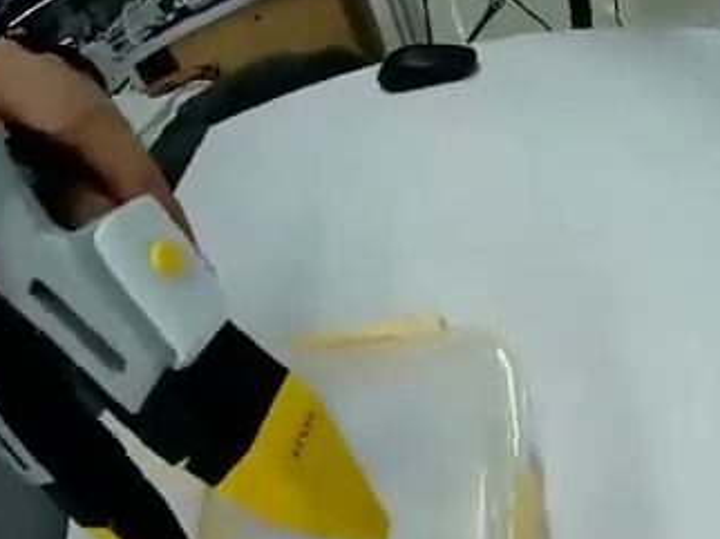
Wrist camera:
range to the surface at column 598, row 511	16 cm
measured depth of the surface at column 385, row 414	23 cm
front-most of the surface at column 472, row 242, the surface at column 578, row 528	the surface at column 578, row 528
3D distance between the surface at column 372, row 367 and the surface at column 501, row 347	7 cm
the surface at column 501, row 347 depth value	23 cm
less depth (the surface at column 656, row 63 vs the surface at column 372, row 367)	the surface at column 372, row 367
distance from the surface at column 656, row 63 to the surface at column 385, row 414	42 cm
